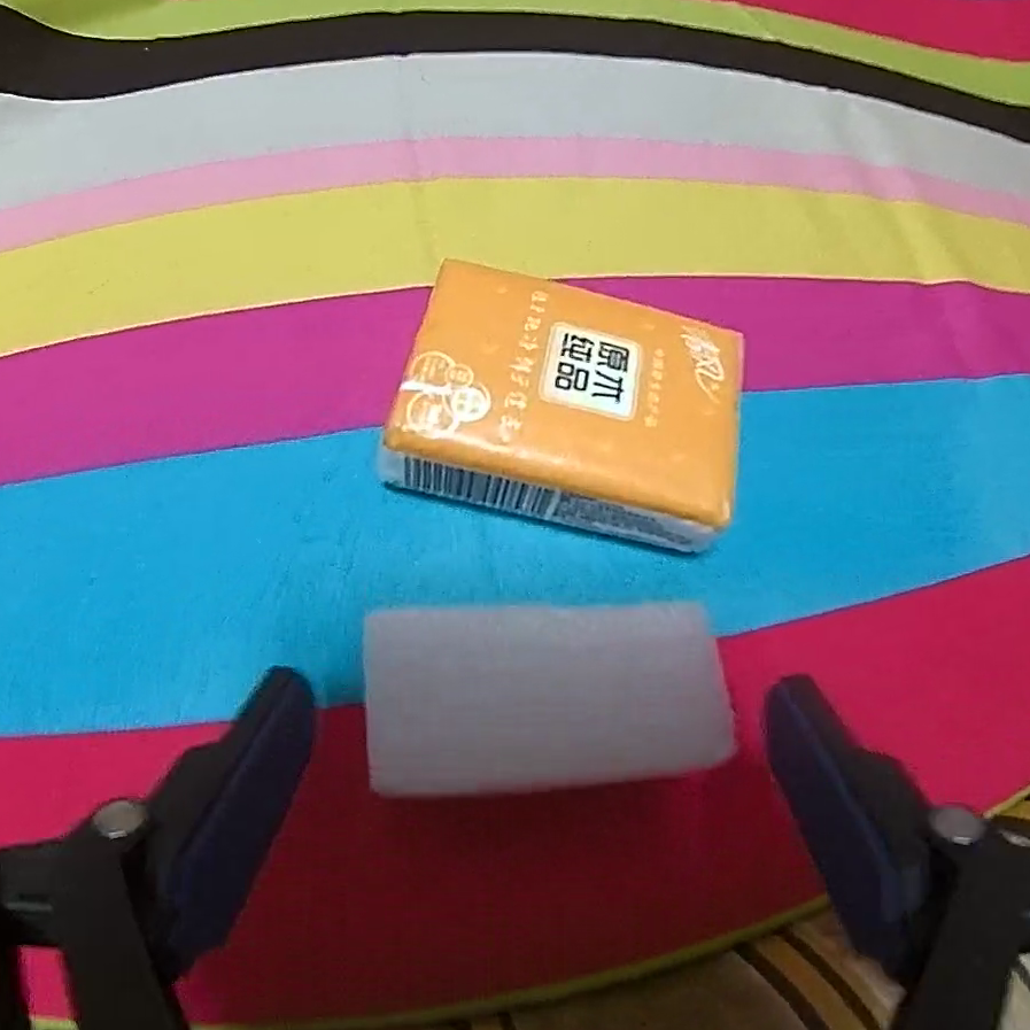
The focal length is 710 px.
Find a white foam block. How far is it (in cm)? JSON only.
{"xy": [543, 695], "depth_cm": 10.2}
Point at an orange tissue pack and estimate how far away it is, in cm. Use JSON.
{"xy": [572, 420], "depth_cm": 14.2}
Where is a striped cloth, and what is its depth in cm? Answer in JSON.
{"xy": [70, 485], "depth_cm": 14.6}
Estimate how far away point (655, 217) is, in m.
0.212
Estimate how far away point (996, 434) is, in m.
0.201
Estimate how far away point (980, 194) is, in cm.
26.8
